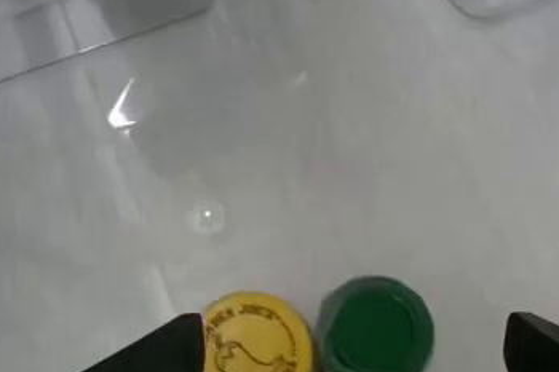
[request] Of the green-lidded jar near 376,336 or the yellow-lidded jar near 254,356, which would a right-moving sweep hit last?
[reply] The green-lidded jar
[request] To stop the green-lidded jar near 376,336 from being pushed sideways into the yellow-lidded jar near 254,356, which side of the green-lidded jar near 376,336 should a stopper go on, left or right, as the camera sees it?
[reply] Left
